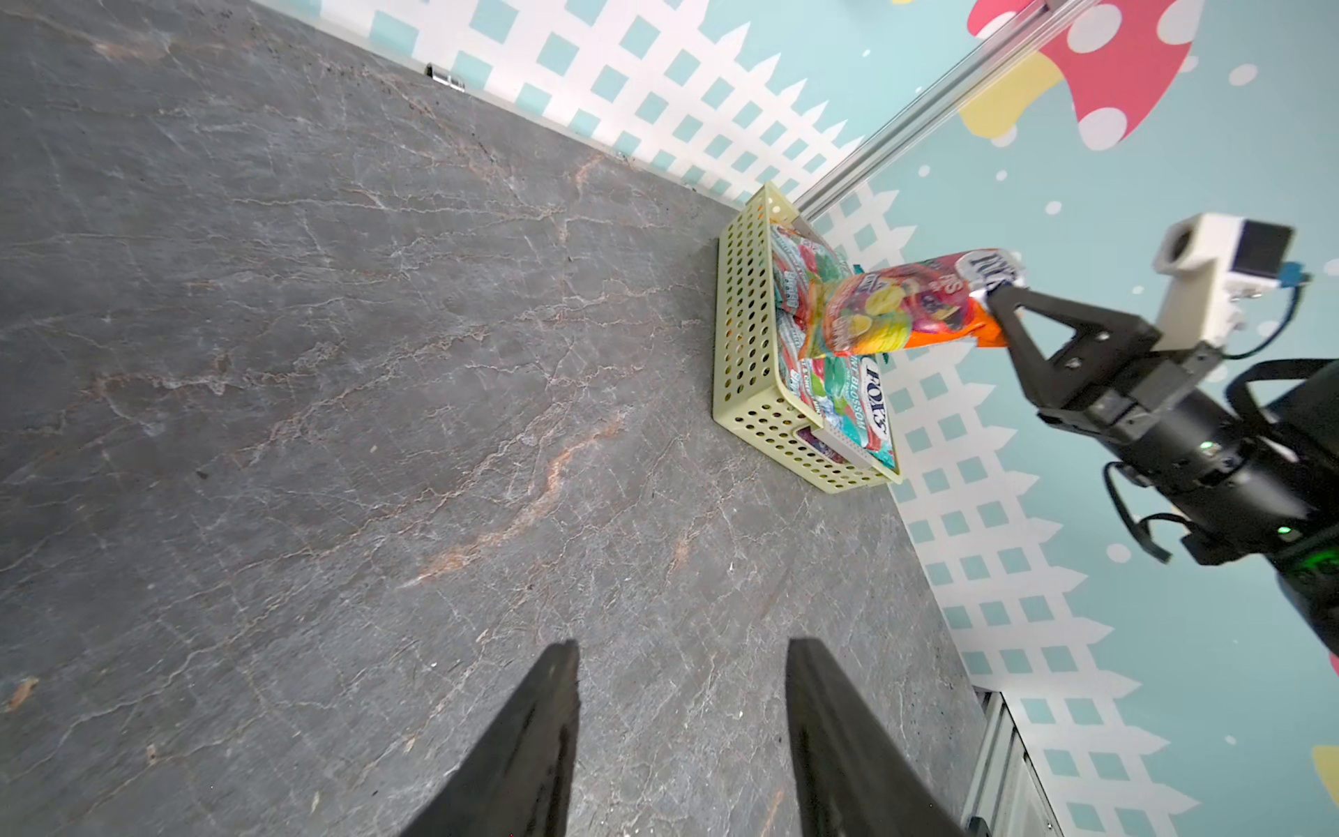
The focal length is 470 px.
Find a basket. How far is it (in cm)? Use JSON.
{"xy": [760, 411], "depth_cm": 40.9}
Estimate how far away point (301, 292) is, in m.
0.239
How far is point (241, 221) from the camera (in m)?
0.232
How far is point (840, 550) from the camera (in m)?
0.506
